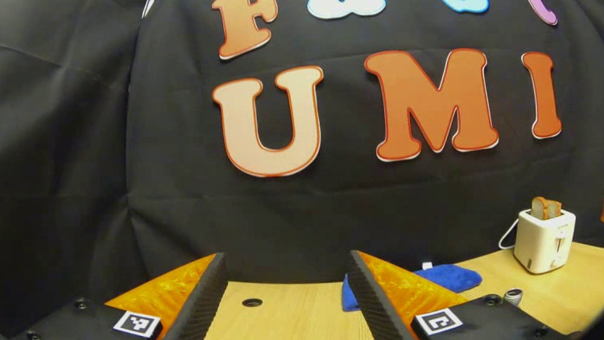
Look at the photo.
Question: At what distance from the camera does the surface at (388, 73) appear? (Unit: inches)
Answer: Somewhere near 23.4in.

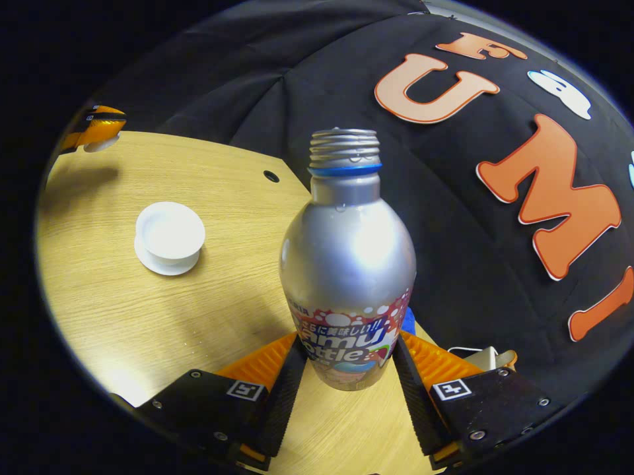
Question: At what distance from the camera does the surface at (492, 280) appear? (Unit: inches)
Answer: Somewhere near 13.7in.

